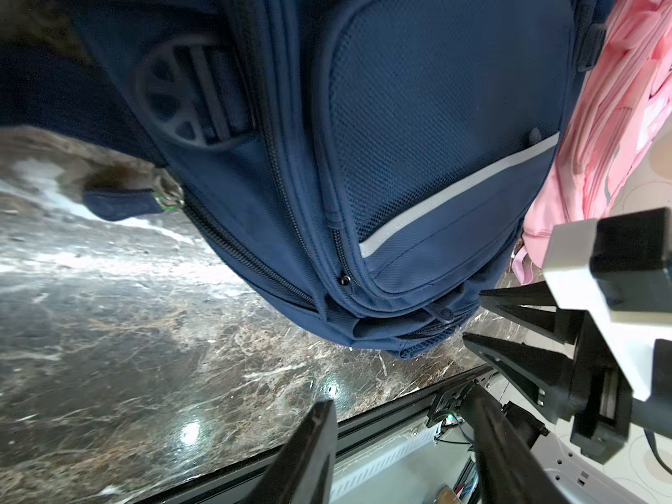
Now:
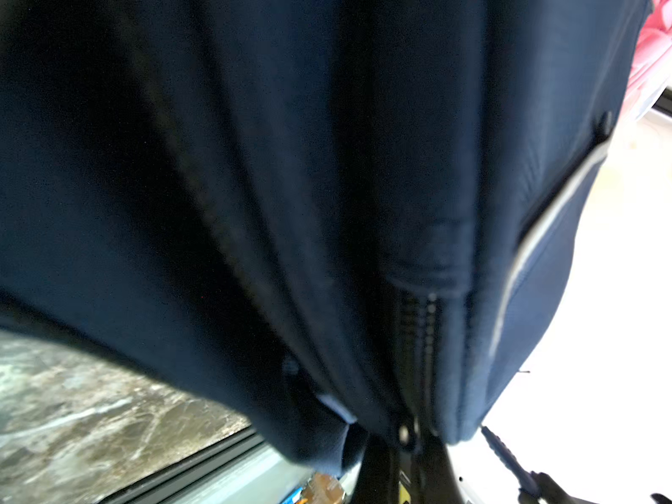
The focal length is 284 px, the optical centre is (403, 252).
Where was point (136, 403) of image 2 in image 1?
[308, 367]
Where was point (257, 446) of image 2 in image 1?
[380, 433]
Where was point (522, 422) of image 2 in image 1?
hidden
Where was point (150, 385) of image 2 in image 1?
[313, 355]
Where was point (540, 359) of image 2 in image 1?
hidden
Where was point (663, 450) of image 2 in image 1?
out of view
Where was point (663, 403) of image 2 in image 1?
out of view
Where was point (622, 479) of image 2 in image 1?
out of view
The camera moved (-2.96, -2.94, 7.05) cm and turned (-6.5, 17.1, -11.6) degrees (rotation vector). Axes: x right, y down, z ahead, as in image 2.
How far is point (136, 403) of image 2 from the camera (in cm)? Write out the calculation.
Match in image 1: (308, 367)
Lens distortion: small, but non-square pixels can throw off triangulation
Depth ≈ 13.9 cm
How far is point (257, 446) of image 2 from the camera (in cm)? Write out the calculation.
Match in image 1: (380, 433)
Lens distortion: small, but non-square pixels can throw off triangulation
Depth ≈ 29.6 cm
